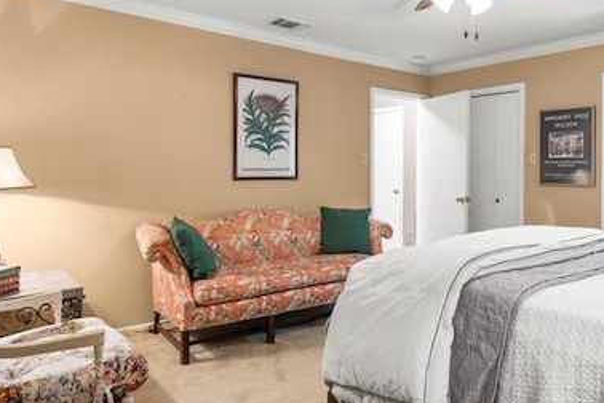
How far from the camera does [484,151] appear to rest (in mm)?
5406

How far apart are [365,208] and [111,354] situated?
3484 millimetres

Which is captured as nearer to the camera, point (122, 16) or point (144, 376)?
point (144, 376)

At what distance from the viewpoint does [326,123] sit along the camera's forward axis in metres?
5.08

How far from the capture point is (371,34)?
14.8 feet

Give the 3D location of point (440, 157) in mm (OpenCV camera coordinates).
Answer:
(1621, -519, 5498)

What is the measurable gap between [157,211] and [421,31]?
2848 mm

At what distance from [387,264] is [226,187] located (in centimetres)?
269

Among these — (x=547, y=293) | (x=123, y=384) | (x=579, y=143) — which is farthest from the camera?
(x=579, y=143)

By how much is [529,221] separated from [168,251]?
3.67 metres

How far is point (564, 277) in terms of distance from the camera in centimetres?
170

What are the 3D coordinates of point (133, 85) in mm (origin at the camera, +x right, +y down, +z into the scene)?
(-1327, -929, 3909)

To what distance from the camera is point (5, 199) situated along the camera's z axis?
11.3ft

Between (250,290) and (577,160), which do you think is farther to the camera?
(577,160)

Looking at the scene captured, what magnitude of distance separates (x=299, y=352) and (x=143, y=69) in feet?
8.24

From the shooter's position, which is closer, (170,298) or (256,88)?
(170,298)

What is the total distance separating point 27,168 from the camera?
11.5 feet

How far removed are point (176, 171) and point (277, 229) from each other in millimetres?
998

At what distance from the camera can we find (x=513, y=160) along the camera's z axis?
5.09 meters

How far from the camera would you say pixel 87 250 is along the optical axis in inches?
148

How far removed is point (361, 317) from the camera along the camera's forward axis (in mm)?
1932

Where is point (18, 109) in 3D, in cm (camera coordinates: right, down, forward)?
(-193, -64, 345)

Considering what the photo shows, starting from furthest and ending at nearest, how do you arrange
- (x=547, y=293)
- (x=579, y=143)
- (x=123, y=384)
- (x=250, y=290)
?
(x=579, y=143) → (x=250, y=290) → (x=123, y=384) → (x=547, y=293)
